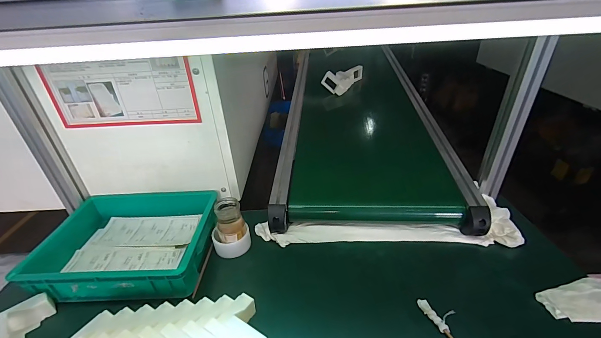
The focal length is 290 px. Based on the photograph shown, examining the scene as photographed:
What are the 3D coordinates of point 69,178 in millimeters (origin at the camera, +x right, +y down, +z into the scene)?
(-566, 23, 702)

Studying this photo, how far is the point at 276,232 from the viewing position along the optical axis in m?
0.68

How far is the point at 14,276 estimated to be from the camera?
538 mm

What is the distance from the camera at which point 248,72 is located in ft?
3.13

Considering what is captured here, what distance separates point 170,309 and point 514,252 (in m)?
0.70

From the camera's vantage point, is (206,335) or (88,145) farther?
(88,145)

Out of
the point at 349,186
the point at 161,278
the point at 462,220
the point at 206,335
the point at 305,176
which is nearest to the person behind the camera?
the point at 206,335

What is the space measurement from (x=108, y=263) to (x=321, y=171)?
702 millimetres

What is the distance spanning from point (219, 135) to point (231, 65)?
21.0 cm

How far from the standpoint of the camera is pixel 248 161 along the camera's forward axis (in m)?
0.93

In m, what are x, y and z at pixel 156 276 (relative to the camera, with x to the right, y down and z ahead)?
(-0.273, 0.203, 0.540)

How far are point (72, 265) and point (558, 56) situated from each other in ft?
5.97

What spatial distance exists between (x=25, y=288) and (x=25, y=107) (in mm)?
369

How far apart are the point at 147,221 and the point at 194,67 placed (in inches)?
16.96

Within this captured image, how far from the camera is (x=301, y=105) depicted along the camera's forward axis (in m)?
1.04

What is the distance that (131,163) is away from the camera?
2.301 feet

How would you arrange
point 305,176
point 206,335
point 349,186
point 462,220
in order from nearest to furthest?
point 206,335
point 462,220
point 349,186
point 305,176

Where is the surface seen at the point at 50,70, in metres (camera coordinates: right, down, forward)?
(-0.511, -0.201, 0.585)

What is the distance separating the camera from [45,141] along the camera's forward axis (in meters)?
0.64

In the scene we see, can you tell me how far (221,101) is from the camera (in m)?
0.63

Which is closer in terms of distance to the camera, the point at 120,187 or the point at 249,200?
the point at 120,187

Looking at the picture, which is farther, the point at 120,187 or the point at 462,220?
the point at 120,187

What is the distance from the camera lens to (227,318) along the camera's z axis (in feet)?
1.54
